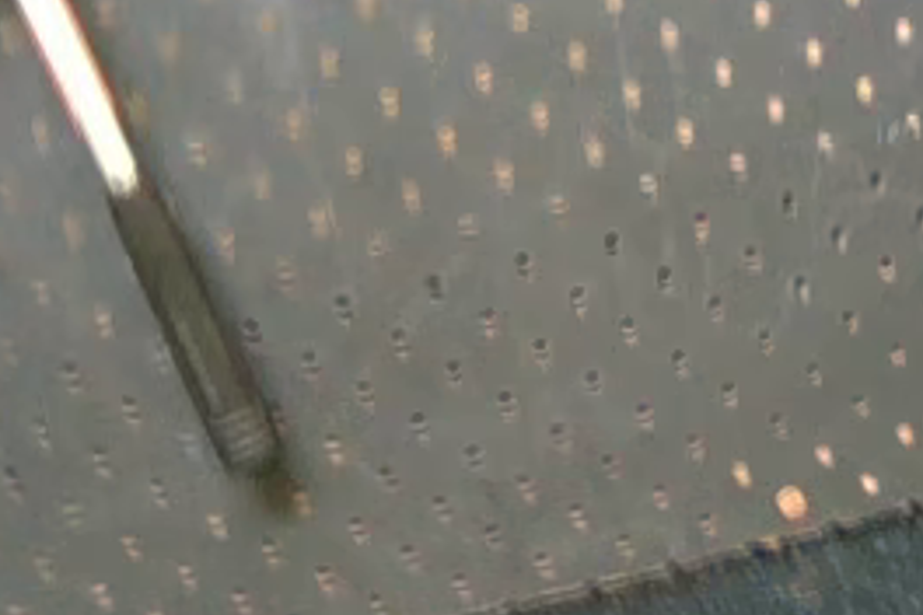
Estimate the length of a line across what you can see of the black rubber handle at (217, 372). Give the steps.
Real size: about 8.5 cm
Edge pixels: (134, 190), (263, 474)
Size in pixels = sqrt((263 - 134)^2 + (474 - 190)^2) = 312 px
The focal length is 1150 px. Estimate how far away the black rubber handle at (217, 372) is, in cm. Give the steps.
Depth = focal length * real size / size in pixels = 1150 * 8.5 / 312 = 31.3 cm
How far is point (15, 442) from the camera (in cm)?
31.9
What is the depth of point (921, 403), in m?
0.343
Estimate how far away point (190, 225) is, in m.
0.304
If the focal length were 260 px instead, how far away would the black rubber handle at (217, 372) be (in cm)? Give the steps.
Depth = focal length * real size / size in pixels = 260 * 8.5 / 312 = 7.1 cm
